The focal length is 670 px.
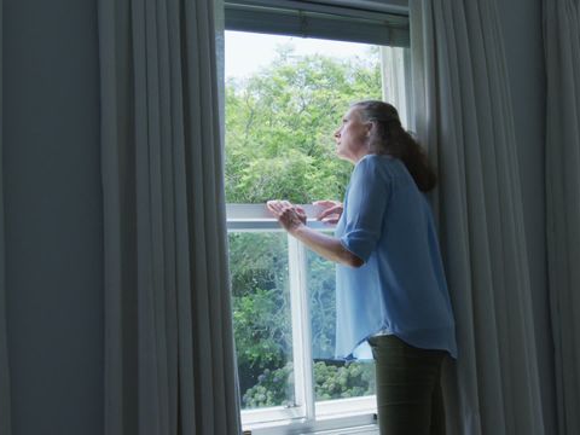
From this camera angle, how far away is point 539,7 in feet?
9.45

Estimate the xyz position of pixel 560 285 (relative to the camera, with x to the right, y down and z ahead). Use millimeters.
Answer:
(1064, 269, 2706)

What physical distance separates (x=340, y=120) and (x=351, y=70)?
0.68 ft

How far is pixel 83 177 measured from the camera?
1.89 meters

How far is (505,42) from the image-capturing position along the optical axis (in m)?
2.78

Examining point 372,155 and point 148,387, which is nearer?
point 148,387

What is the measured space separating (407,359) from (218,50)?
1.12 metres

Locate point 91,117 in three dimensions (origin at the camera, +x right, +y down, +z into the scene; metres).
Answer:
(-0.58, -0.29, 1.91)

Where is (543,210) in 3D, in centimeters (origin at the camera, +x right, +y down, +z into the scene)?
(102, -3, 278)

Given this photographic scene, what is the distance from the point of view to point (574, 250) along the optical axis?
2.67 metres

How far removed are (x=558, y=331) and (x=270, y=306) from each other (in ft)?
3.93

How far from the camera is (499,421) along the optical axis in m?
2.36

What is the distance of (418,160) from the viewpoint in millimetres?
2293

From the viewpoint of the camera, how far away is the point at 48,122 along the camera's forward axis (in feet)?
6.12

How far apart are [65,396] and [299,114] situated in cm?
125

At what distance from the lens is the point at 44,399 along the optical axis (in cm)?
181

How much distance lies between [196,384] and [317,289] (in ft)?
2.19

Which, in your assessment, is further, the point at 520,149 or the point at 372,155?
the point at 520,149

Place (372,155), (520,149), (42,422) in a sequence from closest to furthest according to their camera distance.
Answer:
(42,422) < (372,155) < (520,149)

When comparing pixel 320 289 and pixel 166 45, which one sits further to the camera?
pixel 320 289

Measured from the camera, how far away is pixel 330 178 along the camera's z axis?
8.14 ft

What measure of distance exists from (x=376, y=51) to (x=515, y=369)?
1.29 metres

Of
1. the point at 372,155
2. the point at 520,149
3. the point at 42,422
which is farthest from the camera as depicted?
the point at 520,149
